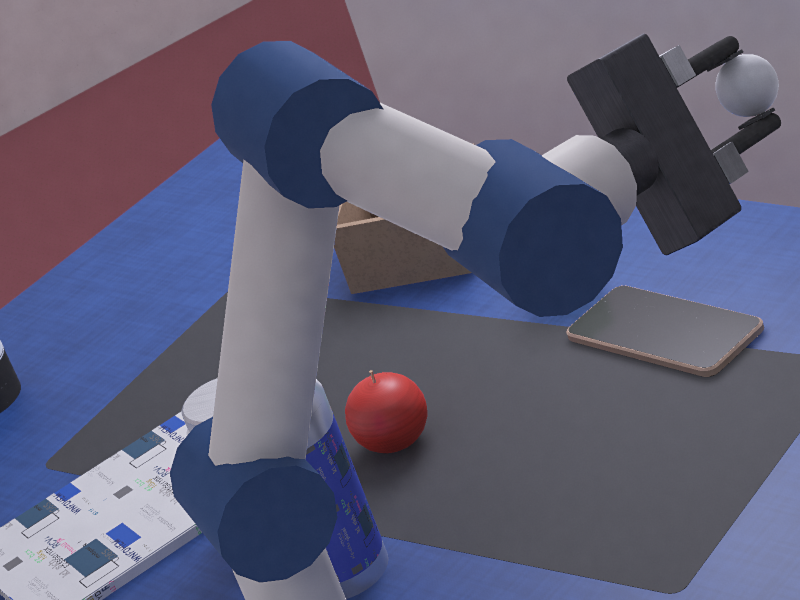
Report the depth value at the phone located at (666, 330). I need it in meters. 1.71 metres.
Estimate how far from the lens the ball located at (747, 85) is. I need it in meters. 1.41 metres.
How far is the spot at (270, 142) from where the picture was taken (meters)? 1.25 metres.
